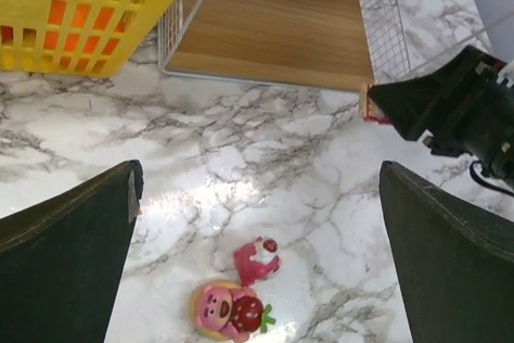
Is the pink toy at pixel [256, 258] more than 0.6 inches in width? -> Yes.
What's the camera's distance to the pink toy at pixel [256, 258] (inches)? Tell me briefly. -> Somewhere near 15 inches.
